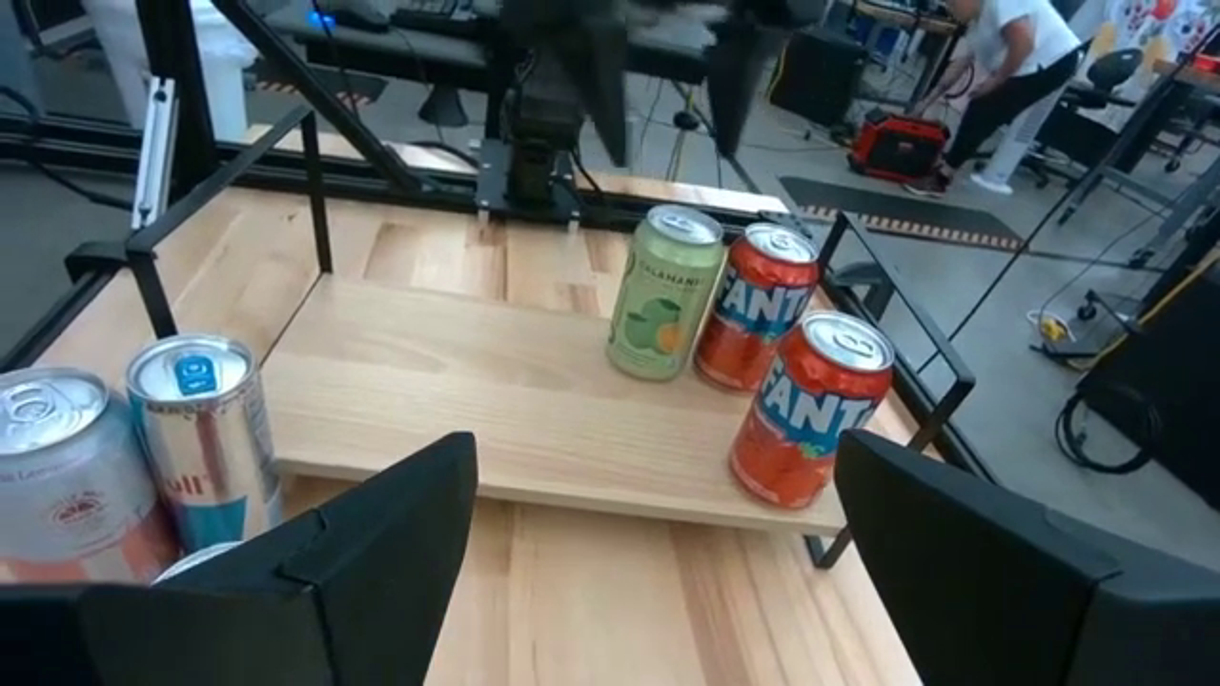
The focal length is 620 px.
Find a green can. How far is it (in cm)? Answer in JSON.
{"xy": [675, 260], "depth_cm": 41.2}
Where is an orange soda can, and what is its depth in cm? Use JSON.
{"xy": [772, 273], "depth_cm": 42.4}
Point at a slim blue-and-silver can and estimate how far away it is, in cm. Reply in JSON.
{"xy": [193, 374], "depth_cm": 27.8}
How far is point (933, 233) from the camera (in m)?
3.16
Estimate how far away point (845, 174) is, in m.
3.59
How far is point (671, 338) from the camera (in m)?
0.45
